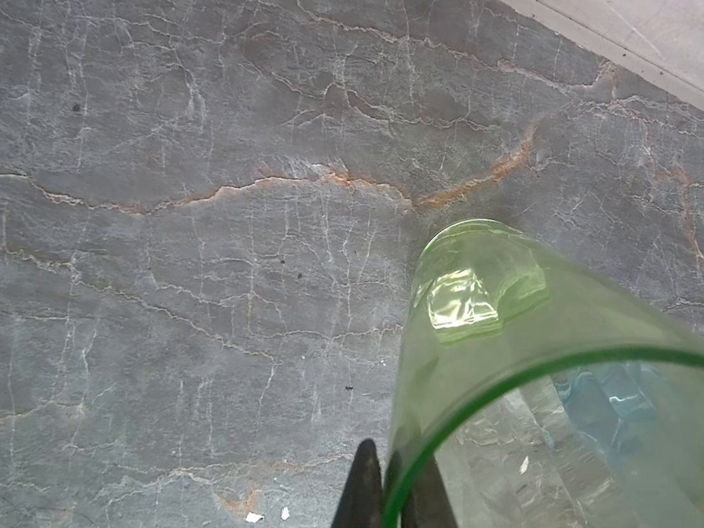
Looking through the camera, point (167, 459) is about 20.9 centimeters away.
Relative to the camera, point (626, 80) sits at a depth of 22.2 centimeters.
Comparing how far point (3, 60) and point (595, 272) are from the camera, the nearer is point (3, 60).
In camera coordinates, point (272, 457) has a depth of 21.3 centimeters.
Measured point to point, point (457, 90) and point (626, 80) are 10.3 centimeters apart.
